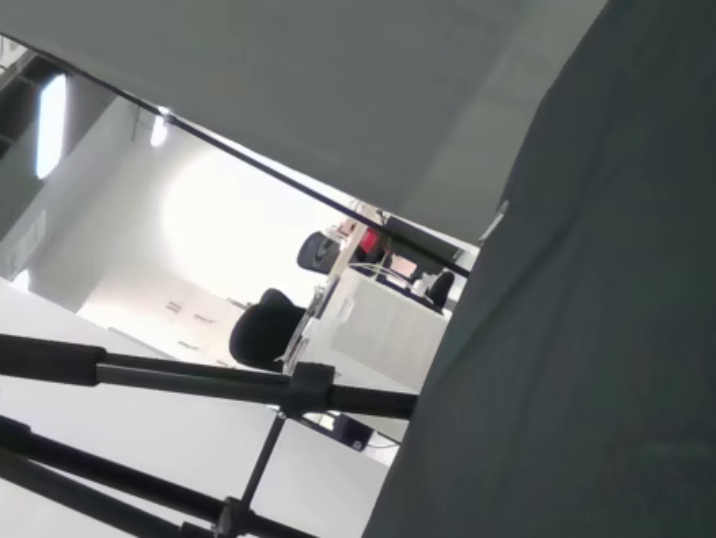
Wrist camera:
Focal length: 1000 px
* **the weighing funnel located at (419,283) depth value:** Can't see any weighing funnel.
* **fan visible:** No.
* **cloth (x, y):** (715,347)
